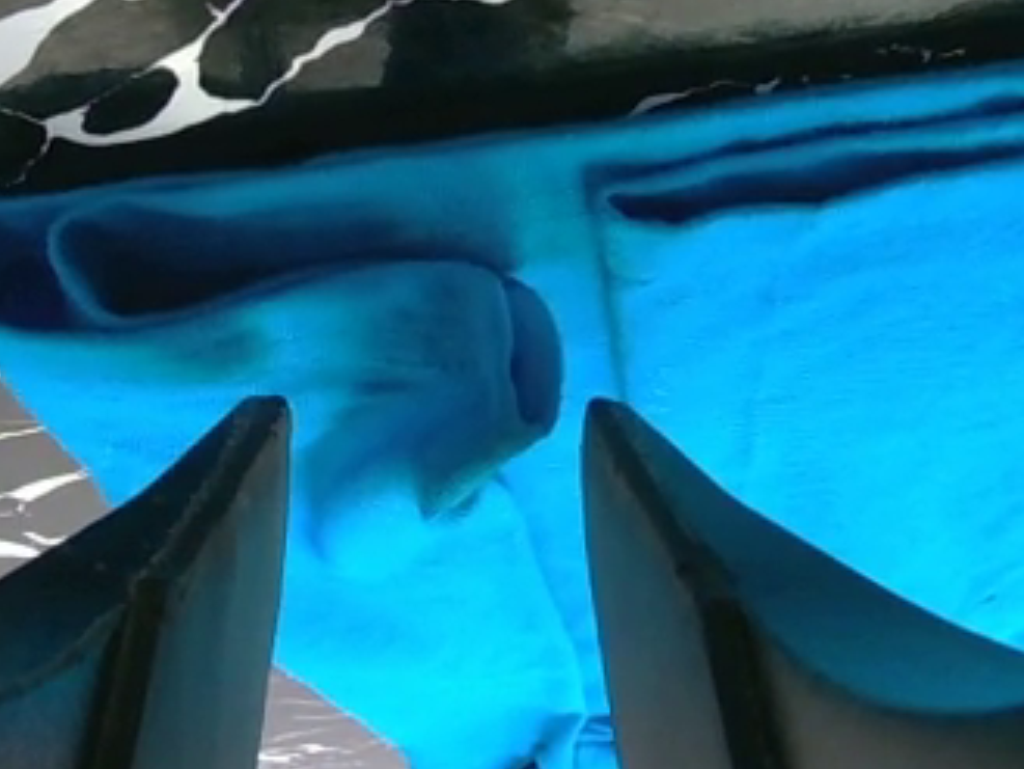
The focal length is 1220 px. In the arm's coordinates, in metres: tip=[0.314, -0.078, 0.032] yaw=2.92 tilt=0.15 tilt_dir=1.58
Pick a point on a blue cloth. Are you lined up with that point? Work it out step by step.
Blue cloth: pixel (991, 322)
Going straight down, the gripper lands at: (429, 320)
Error right in the image ~ 0.086 m
Error up in the image ~ -0.025 m
Image right, in the arm's axes = (cos(yaw), sin(yaw)) = (cos(2.92), sin(2.92)) = (-0.976, 0.220)
Image up, in the arm's axes = (-sin(yaw), cos(yaw)) = (-0.220, -0.976)
Move = error right * image right + error up * image up = 0.086 * (-0.976, 0.220) + (-0.025) * (-0.220, -0.976) = (-0.078, 0.043) m
Target = tip + move = (0.314, -0.078) + (-0.078, 0.043) = (0.236, -0.035) m
Length of the move = sqrt((-0.078)**2 + 0.043**2) = 0.089 m
Lined up (within 0.02 m)? 0.089 >= 0.02, so no
